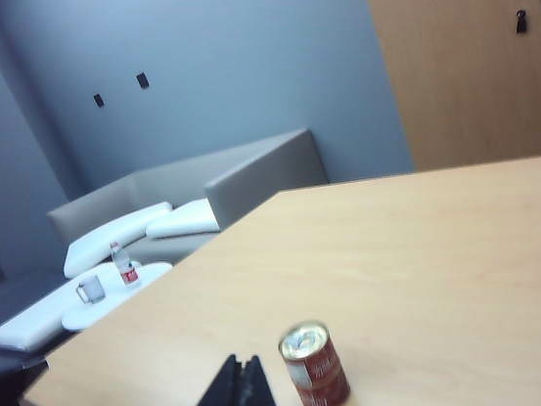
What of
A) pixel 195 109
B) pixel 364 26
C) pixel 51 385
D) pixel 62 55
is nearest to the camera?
pixel 51 385

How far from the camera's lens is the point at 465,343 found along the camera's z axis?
45.8cm

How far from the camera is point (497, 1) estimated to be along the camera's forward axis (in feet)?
4.315

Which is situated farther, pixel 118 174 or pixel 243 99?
pixel 118 174

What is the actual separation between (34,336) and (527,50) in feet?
7.656

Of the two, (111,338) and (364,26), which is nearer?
(111,338)

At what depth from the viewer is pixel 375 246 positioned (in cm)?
73.8

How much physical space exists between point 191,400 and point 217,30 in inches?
94.97

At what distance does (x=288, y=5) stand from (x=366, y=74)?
54.6 centimetres

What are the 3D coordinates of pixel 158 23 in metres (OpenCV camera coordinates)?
(-0.695, -1.119, 2.815)

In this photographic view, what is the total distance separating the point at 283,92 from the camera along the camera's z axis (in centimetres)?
252.2

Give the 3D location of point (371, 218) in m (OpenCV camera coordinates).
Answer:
(0.194, 0.030, 0.850)

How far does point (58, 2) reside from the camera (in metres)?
3.227

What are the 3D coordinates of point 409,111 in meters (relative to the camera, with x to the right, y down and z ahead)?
(0.504, -0.334, 1.598)

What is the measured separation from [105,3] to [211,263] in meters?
2.692

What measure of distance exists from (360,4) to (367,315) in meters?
1.898

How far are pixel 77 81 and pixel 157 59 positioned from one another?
924 millimetres

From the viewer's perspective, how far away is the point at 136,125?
10.981 feet

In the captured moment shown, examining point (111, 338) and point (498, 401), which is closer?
point (498, 401)

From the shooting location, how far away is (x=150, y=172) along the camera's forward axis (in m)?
3.397

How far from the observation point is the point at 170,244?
8.634 feet

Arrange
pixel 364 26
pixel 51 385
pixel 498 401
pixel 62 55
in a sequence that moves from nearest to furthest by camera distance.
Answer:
pixel 498 401 < pixel 51 385 < pixel 364 26 < pixel 62 55

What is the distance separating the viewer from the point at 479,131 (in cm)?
149.6
